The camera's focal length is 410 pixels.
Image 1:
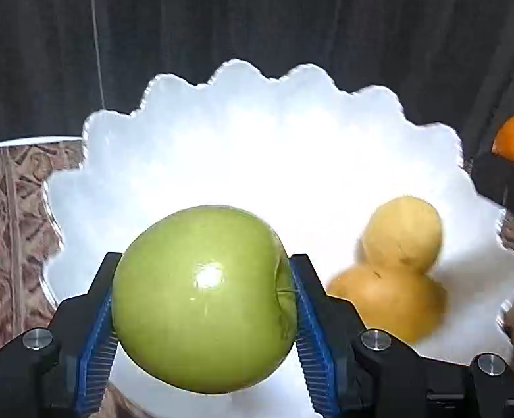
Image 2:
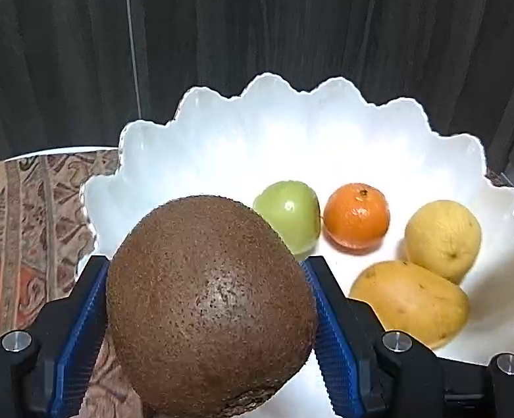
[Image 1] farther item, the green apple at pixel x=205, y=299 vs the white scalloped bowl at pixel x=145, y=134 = The white scalloped bowl.
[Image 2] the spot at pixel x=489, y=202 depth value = 25.7 cm.
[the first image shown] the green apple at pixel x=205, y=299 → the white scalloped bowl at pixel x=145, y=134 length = 20.8 cm.
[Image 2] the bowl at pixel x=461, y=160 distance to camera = 28.1 cm.
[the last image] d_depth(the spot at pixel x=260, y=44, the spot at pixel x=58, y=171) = 35.1 cm.
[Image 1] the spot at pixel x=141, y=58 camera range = 62.8 cm.
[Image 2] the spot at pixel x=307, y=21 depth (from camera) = 66.1 cm.
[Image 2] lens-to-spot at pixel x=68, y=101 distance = 63.3 cm.
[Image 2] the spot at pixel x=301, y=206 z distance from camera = 25.0 cm.
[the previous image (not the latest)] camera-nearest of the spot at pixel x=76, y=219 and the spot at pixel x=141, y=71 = The spot at pixel x=76, y=219.
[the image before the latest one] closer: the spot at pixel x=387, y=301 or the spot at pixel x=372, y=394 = The spot at pixel x=372, y=394.
